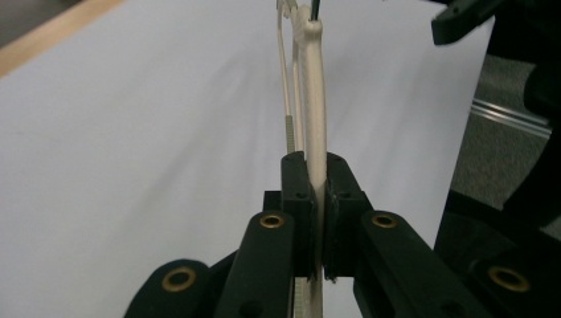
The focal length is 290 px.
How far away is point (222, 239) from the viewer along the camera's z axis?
0.234 meters

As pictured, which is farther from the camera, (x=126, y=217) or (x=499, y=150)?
(x=499, y=150)

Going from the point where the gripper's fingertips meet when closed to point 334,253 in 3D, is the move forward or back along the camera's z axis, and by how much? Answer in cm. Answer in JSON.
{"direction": "back", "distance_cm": 3.2}

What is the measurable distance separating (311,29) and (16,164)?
0.326 m

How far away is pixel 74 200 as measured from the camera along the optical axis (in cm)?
25.3

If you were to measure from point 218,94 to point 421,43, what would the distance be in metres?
0.270

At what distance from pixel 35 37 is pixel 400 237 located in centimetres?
55.3

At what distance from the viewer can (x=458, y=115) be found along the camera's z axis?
30.3cm

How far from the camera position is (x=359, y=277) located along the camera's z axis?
77 millimetres

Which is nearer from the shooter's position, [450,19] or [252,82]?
[450,19]

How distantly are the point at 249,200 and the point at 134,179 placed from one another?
11.0 centimetres

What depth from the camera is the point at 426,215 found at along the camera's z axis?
24.4cm

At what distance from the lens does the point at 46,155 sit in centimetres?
27.9

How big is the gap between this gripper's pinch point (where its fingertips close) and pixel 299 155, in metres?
0.009

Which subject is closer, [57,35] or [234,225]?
[234,225]

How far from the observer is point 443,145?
283 millimetres

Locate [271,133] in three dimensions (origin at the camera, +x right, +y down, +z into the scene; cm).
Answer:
(-0.9, -2.7, 29.4)

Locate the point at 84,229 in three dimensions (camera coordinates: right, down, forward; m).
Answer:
(-0.165, 0.059, 0.238)

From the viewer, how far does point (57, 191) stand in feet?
0.845

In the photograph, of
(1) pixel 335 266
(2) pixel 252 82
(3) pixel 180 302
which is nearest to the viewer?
(3) pixel 180 302

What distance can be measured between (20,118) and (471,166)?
3.863 ft

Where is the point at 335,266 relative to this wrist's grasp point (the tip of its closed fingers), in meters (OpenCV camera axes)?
(0.006, 0.024, -0.031)

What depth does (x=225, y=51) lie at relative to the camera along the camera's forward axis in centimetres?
36.7

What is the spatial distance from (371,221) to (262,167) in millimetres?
203

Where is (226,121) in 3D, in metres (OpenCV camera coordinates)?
(-0.057, -0.040, 0.303)

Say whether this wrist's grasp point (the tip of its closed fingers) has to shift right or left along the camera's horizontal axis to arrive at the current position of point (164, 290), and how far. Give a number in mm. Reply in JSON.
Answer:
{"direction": "left", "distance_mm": 32}

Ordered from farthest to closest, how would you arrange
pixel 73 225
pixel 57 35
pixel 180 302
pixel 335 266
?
pixel 57 35, pixel 73 225, pixel 335 266, pixel 180 302
